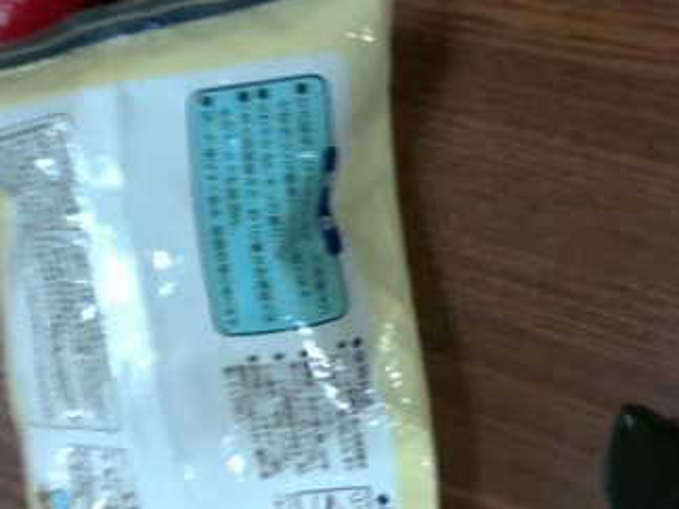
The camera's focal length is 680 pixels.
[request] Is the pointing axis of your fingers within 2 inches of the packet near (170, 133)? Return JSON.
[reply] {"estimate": true}
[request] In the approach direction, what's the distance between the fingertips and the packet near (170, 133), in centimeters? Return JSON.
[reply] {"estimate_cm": 7.9}
